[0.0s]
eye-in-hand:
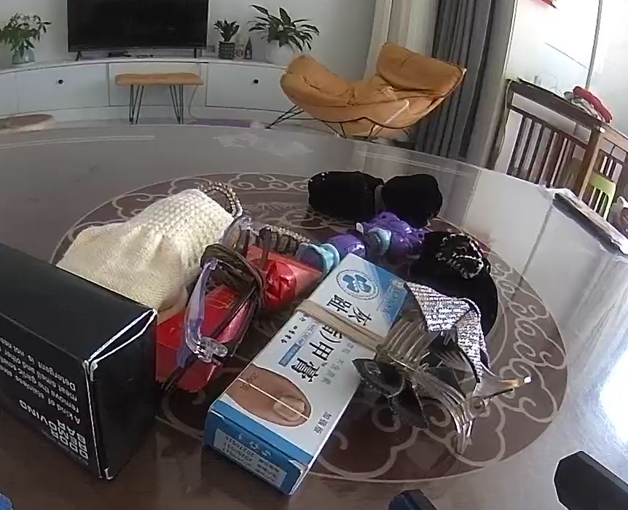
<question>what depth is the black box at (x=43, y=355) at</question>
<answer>Approx. 11 centimetres</answer>
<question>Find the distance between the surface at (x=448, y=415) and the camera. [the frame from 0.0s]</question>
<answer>Approx. 20 centimetres</answer>
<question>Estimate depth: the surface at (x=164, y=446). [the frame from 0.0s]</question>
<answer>Approx. 15 centimetres</answer>
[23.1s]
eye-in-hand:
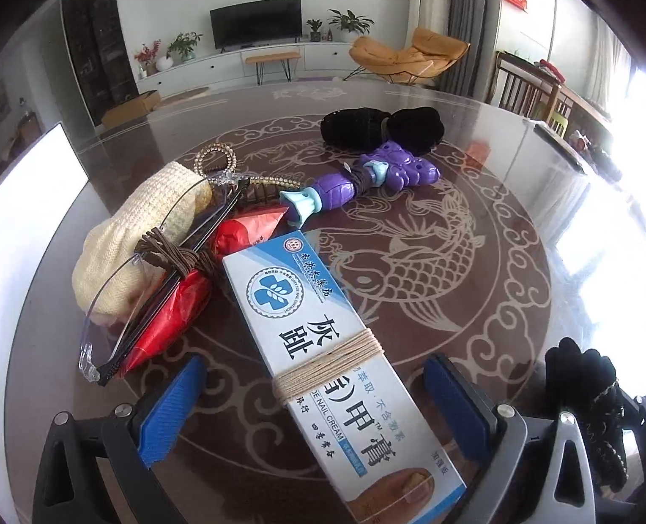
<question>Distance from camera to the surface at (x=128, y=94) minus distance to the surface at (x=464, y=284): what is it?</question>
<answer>Approx. 170 centimetres</answer>
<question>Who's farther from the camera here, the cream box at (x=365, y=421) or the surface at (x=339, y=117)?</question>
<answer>The surface at (x=339, y=117)</answer>
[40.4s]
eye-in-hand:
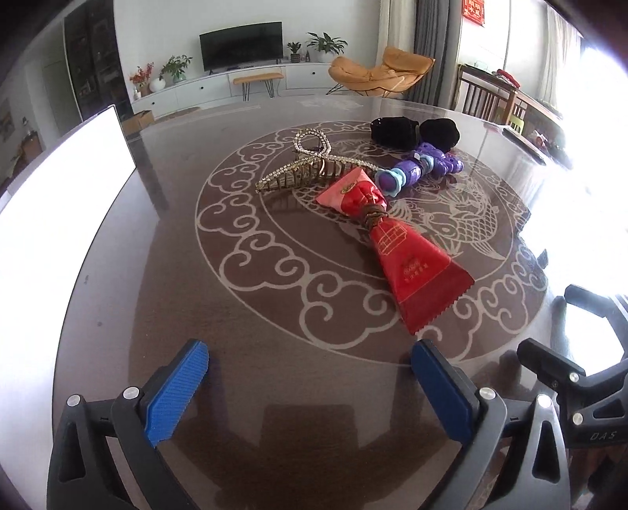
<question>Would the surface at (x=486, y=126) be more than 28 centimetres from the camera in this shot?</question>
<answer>Yes</answer>
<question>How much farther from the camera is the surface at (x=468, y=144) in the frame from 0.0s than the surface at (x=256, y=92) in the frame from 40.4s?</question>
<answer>62 centimetres</answer>
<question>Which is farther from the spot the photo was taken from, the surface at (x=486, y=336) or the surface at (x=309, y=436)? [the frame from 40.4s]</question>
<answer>The surface at (x=486, y=336)</answer>
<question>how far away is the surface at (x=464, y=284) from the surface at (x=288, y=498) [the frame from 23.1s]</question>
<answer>Approx. 15 centimetres</answer>
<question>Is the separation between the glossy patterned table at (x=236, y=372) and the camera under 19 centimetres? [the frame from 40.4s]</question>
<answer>Yes</answer>
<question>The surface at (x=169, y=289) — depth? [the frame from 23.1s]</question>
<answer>Approx. 10 centimetres</answer>
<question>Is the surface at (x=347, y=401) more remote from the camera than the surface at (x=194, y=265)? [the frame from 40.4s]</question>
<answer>No</answer>
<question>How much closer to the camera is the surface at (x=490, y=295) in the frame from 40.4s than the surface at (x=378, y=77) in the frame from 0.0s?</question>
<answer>230 centimetres</answer>
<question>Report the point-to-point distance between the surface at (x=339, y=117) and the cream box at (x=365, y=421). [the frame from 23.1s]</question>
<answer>Approx. 22 centimetres</answer>
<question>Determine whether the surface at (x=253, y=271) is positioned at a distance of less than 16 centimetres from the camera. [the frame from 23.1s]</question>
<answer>Yes</answer>
